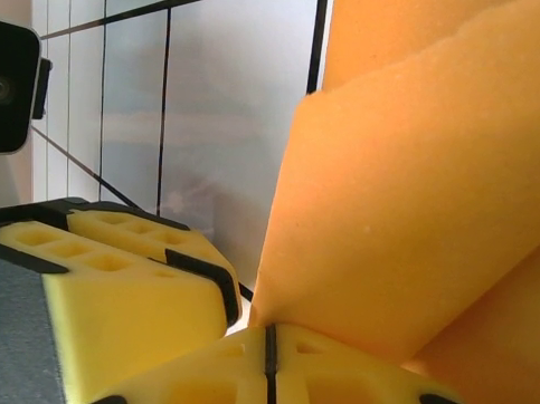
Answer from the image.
> Could you estimate how far the paper at (442, 205) is from the fingertips of the gripper? Roughly is fine.
The gap is 47 mm.
